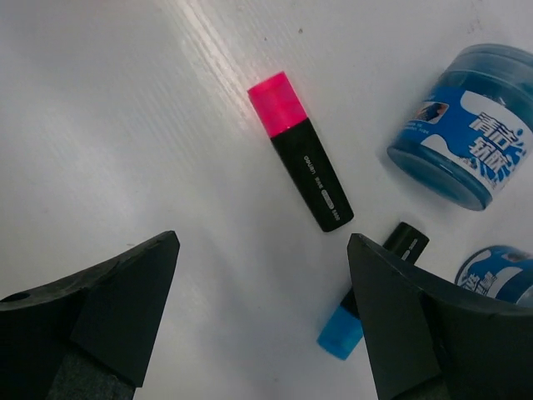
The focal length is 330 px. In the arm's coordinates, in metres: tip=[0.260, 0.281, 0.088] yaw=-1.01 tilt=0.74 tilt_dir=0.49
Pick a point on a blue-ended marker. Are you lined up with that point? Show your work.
Blue-ended marker: at (341, 335)
Going straight down, the gripper lands at: (259, 211)
Offset right in the image ≈ 0.056 m
Offset up in the image ≈ -0.086 m
Image right, in the arm's axes = (cos(yaw), sin(yaw)) = (cos(-1.01), sin(-1.01)) = (0.532, -0.847)
Image up, in the arm's axes = (-sin(yaw), cos(yaw)) = (0.847, 0.532)
Move = offset right × image right + offset up × image up = 0.056 × (0.532, -0.847) + (-0.086) × (0.847, 0.532) = (-0.043, -0.093) m
Target = tip + move = (0.260, 0.281) + (-0.043, -0.093) = (0.217, 0.188) m
Length of the move = √((-0.043)² + (-0.093)²) = 0.102 m
Lined up (within 0.02 m)? 0.102 ≥ 0.02, so no
